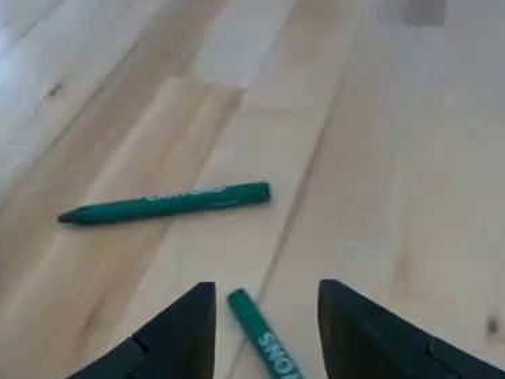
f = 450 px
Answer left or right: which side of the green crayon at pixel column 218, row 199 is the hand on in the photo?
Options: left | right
right
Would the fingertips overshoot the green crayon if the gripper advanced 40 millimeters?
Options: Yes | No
No
